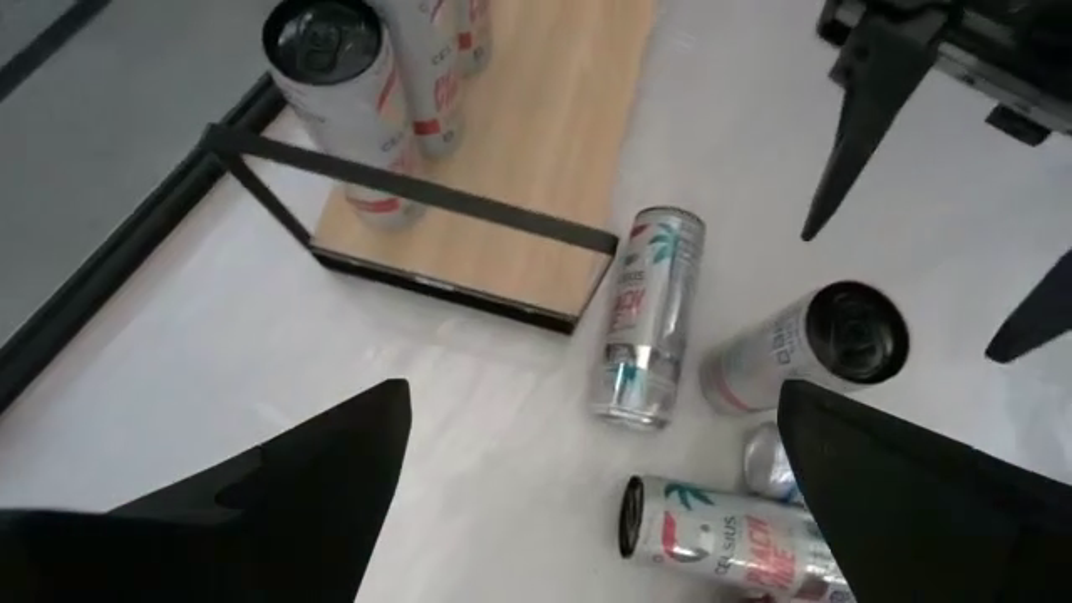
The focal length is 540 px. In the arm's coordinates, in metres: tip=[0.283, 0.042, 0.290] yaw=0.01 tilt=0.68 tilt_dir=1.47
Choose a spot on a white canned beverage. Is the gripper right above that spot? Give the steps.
White canned beverage: at (329, 51)
Spot straight below the gripper: (520, 464)
Offset right in the picture ≈ -0.098 m
Offset up in the picture ≈ 0.172 m
Picture right, in the arm's axes = (cos(yaw), sin(yaw)) = (cos(0.01), sin(0.01)) = (1.000, 0.010)
Picture up, in the arm's axes = (-sin(yaw), cos(yaw)) = (-0.010, 1.000)
Move = offset right · picture right + offset up · picture up = -0.098 · (1.000, 0.010) + 0.172 · (-0.010, 1.000) = (-0.100, 0.171) m
Goal = tip + move = (0.283, 0.042) + (-0.100, 0.171) = (0.183, 0.213) m
Distance to move = √((-0.100)² + 0.171²) = 0.198 m
Lined up (within 0.02 m)? 0.198 ≥ 0.02, so no
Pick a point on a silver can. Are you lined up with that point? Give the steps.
Silver can: at (742, 541)
Spot straight below the gripper: (520, 464)
Offset right in the picture ≈ 0.136 m
Offset up in the picture ≈ -0.049 m
Picture right, in the arm's axes = (cos(yaw), sin(yaw)) = (cos(0.01), sin(0.01)) = (1.000, 0.010)
Picture up, in the arm's axes = (-sin(yaw), cos(yaw)) = (-0.010, 1.000)
Move = offset right · picture right + offset up · picture up = 0.136 · (1.000, 0.010) + (-0.049) · (-0.010, 1.000) = (0.136, -0.048) m
Goal = tip + move = (0.283, 0.042) + (0.136, -0.048) = (0.419, -0.006) m
Distance to move = √(0.136² + (-0.048)²) = 0.144 m
Lined up (within 0.02 m)? 0.144 ≥ 0.02, so no
